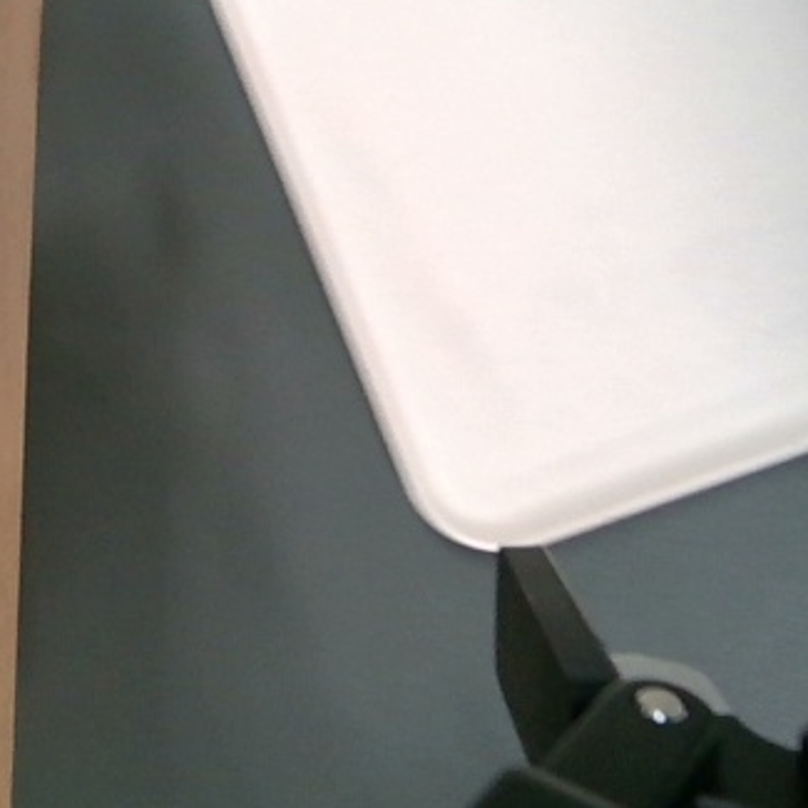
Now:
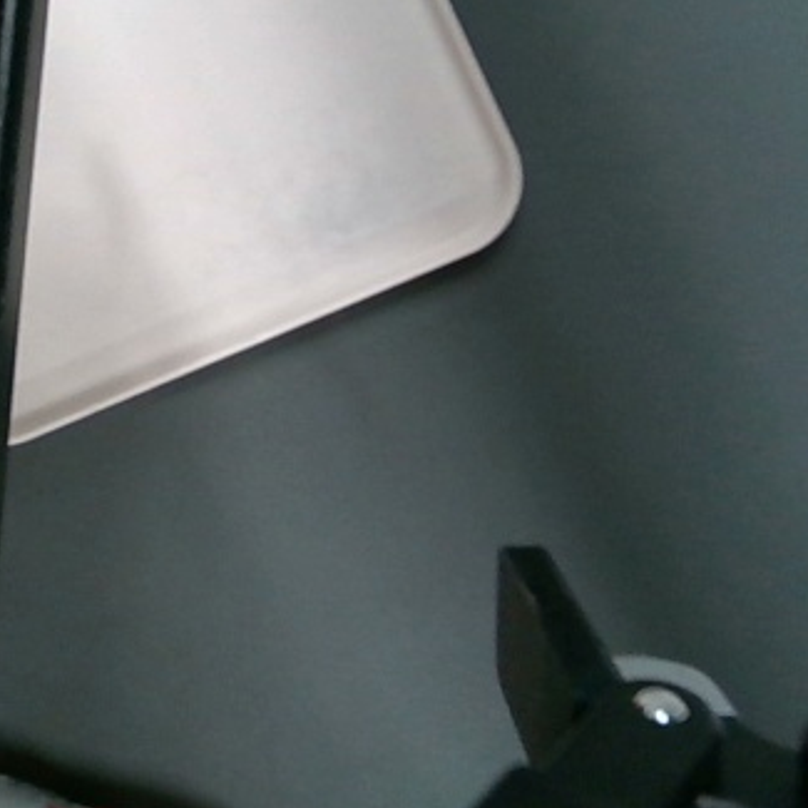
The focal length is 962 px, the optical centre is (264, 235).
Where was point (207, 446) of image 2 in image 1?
[734, 560]
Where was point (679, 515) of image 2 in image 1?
out of view
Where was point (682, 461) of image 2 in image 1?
out of view
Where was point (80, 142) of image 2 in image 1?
[574, 207]
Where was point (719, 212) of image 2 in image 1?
out of view
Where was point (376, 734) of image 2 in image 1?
out of view
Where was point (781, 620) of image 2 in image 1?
out of view
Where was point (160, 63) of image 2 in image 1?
[668, 113]
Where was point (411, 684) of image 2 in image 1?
out of view
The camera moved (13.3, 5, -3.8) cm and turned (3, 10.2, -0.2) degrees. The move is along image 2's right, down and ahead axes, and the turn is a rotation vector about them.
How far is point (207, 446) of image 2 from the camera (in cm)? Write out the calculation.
In image 1: (734, 560)
Lens distortion: small
Without the rotation = (734, 560) rotated by (-3, -10.2, 0.2) degrees = (542, 595)
Disparity in x = 542 - 207 = 335 px
Pixels from centre = 542 - 264 = 278 px
Depth = (focal length · move right - pixels from centre · move ahead) / disparity = (962 · 13.3 - 278 · (-3.8)) / 335 = (12794.6 - (-1056.4)) / 335 = 13851 / 335 = 41.3 cm
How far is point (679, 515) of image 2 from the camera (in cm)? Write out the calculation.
In image 1: out of view, so can't triangulate
Depth ≈ 39.8 cm
